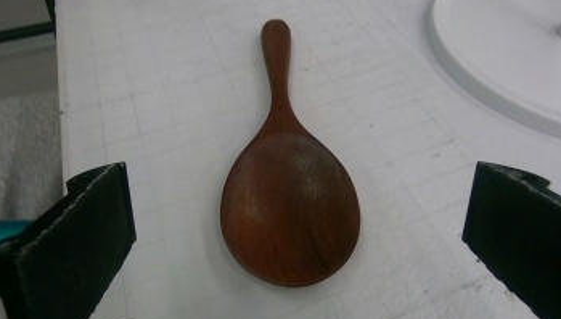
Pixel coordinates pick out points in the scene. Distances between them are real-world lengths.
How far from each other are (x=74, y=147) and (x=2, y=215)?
20.3cm

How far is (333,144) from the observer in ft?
0.754

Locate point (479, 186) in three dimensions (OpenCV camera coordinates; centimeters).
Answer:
(4.9, 0.7, 8.8)

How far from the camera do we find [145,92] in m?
0.253

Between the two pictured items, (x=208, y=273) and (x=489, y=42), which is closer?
(x=208, y=273)

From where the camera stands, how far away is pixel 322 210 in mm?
187

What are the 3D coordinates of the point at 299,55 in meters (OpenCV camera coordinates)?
(0.015, -0.083, 0.280)

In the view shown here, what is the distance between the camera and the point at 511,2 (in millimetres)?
310

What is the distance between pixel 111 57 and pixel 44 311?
10.39 inches

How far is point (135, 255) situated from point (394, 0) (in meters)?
0.305

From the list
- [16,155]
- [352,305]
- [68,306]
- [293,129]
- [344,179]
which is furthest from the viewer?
[16,155]

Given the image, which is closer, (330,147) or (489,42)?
(330,147)

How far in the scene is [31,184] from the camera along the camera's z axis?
0.355 m

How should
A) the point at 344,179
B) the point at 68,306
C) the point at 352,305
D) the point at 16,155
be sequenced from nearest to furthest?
the point at 68,306
the point at 352,305
the point at 344,179
the point at 16,155

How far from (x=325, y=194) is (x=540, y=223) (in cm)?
12.3

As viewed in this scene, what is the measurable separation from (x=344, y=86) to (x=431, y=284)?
145 mm

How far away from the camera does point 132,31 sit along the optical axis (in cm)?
29.4

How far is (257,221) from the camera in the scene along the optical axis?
182mm

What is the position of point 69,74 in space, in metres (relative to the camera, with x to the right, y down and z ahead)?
(-0.164, -0.066, 0.262)

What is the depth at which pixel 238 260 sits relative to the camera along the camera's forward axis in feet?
0.556

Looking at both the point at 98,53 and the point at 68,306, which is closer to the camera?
the point at 68,306

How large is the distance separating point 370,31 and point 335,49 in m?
0.039

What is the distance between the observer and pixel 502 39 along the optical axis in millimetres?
279
